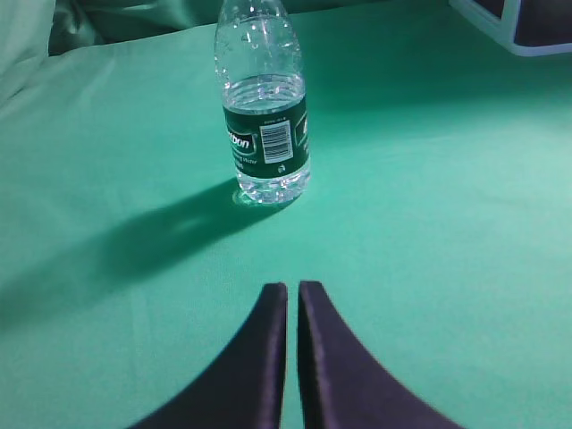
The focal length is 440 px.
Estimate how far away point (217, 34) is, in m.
0.291
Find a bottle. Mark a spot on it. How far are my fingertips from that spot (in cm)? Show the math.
Where the fingertips would meet: pixel (294, 315), depth ≈ 12.0 cm
Bottle: pixel (256, 46), depth ≈ 27.9 cm
Forward = object depth - fingertip depth = 27.9 - 12.0 = 15.9 cm
Right of the fingertips ≈ -2.1 cm
Down from the fingertips ≈ -12.9 cm
Straight-line distance = √(forward² + right² + down²) = √(15.9² + (-2.1)² + (-12.9)²) = 20.6 cm
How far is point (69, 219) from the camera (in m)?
0.369
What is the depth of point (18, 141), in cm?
48.3
